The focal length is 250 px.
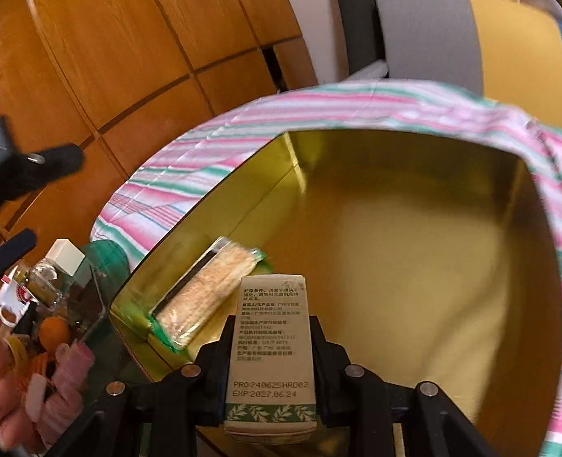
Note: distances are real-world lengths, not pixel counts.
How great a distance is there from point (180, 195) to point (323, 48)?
124.3cm

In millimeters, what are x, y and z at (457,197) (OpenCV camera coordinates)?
(171, -35, 201)

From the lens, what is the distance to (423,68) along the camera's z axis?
2.205ft

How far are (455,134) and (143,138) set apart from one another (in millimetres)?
766

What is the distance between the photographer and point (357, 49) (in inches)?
33.34

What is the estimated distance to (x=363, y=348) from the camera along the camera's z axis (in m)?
0.141

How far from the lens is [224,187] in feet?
0.791

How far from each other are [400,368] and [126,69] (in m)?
0.870

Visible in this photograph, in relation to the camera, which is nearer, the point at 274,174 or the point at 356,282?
the point at 356,282

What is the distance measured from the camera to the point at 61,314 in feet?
0.878

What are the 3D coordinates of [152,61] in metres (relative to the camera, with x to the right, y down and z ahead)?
(-0.388, -0.538, 0.583)

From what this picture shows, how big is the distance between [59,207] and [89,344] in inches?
19.45

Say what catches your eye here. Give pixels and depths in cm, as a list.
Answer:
- printed carton (271, 351): 8.1 cm
- cracker packet (205, 293): 17.9 cm

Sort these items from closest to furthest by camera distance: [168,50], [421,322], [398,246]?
[421,322], [398,246], [168,50]

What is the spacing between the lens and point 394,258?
0.181 metres

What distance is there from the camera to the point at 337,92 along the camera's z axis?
471mm

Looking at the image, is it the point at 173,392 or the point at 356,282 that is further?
the point at 356,282

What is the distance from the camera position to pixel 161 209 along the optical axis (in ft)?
1.106
